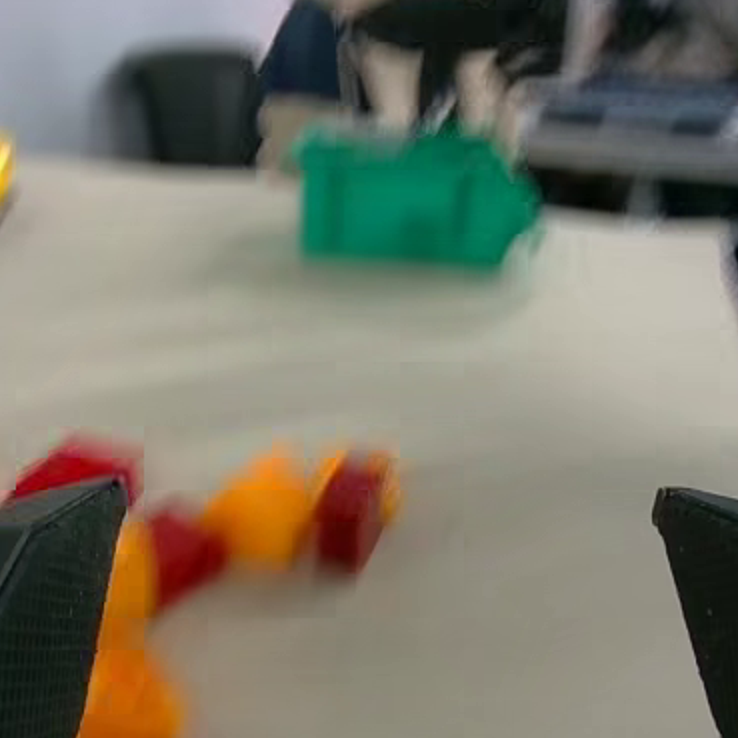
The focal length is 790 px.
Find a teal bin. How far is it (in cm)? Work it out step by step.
Location: (437, 199)
Opposite edges: (303, 200), (539, 200)
Apparent span = 539 - 303 = 236 px
Physical span ~ 15.5 cm
Distance = focal length * physical span / apparent span = 790 * 15.5 / 236 = 51.9 cm
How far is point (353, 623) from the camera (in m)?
0.253
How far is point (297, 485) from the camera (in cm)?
28.1
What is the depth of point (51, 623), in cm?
7.6
